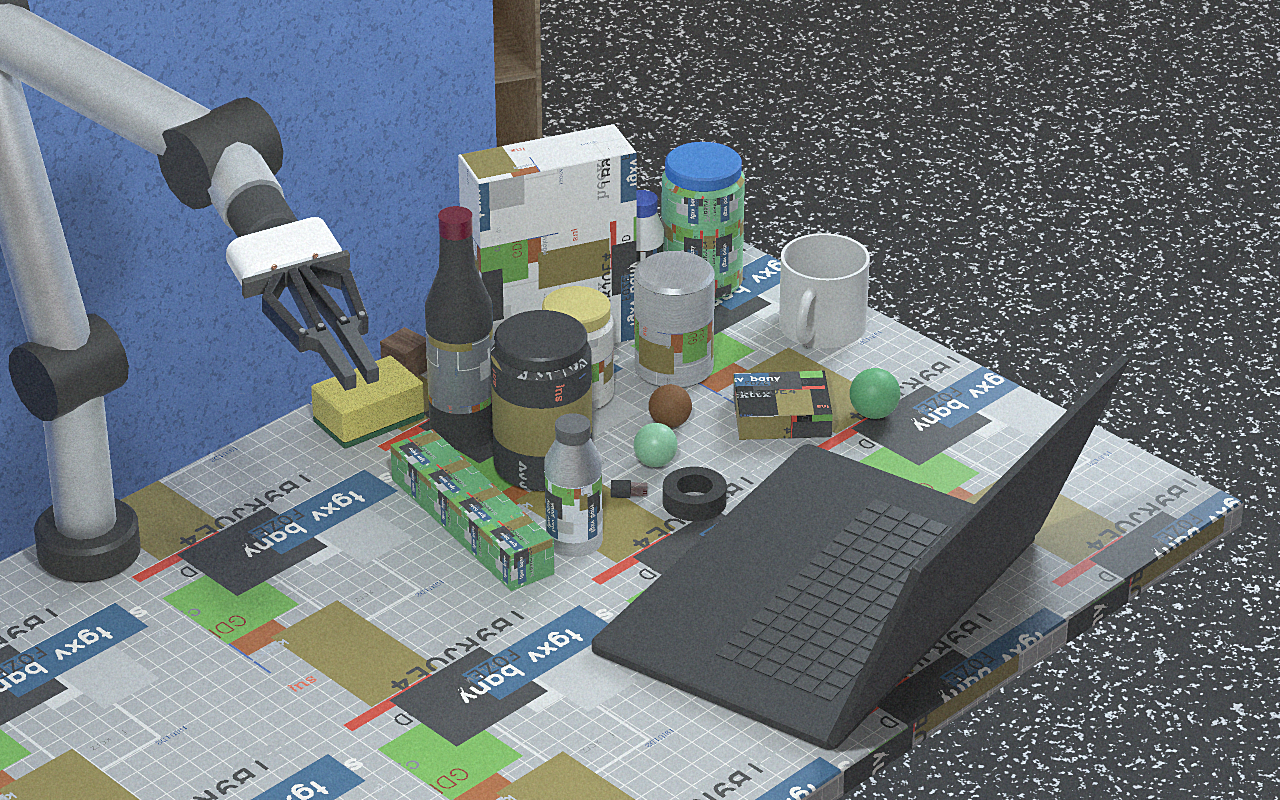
**Please determine whether the surface at x=81, y=85 is closer to the camera than the cube @ x=406, y=350.
(A) No
(B) Yes**
(B) Yes

**Camera-to-jar @ x=706, y=209 range?
(A) 22.3 ft
(B) 10.8 ft**
(B) 10.8 ft

**depth of the bottle @ x=573, y=488
(A) 5.3 ft
(B) 9.8 ft
(C) 32.8 ft
(D) 17.9 ft**
(B) 9.8 ft

**whether the surface at x=981, y=707 is farther from the viewer than the surface at x=777, y=595
(A) No
(B) Yes**
(B) Yes

**Which one's nearer, the surface at x=793, y=215 or the surface at x=108, y=559?
(A) the surface at x=108, y=559
(B) the surface at x=793, y=215**
(A) the surface at x=108, y=559

**What's the depth of the surface at x=629, y=641 in this frame?
(A) 9.5 ft
(B) 18.1 ft**
(A) 9.5 ft

